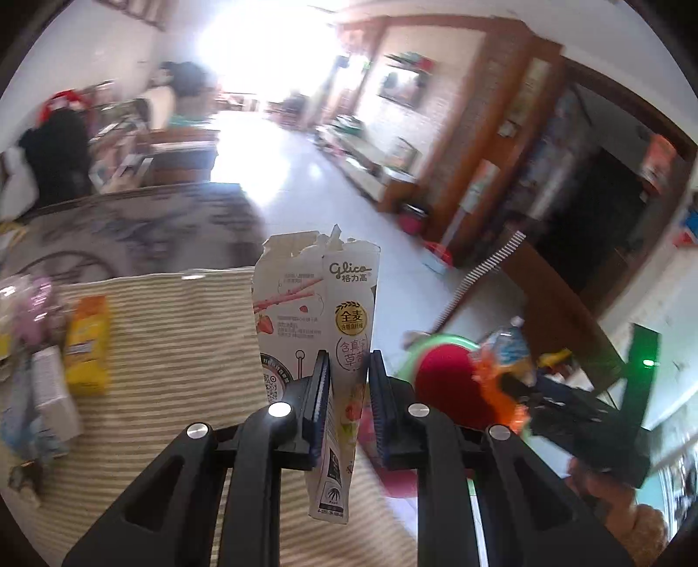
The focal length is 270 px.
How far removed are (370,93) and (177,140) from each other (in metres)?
2.679

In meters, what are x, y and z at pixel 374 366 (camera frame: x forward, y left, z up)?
(0.105, -0.010, -0.029)

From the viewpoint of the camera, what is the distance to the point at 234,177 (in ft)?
7.211

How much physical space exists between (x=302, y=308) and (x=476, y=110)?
2.485 meters

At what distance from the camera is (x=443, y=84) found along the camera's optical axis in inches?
76.19

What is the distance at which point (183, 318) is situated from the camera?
318 mm

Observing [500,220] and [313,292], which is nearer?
[313,292]

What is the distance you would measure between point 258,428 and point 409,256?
7.031ft

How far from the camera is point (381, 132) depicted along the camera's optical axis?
286.9 centimetres

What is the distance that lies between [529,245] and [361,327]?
52.4 cm

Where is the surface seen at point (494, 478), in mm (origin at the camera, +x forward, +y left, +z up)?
(50, -37, -48)

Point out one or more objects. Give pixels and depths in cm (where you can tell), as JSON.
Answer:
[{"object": "packets", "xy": [47, 371]}, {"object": "striped table", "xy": [174, 349], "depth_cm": 28.3}]

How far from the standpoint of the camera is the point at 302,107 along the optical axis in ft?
12.941

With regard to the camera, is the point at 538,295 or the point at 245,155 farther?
the point at 245,155

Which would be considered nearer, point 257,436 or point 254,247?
point 257,436

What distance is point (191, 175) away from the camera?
161.9 centimetres

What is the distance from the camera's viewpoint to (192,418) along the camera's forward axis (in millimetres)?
237

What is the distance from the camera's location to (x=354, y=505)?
0.739 ft
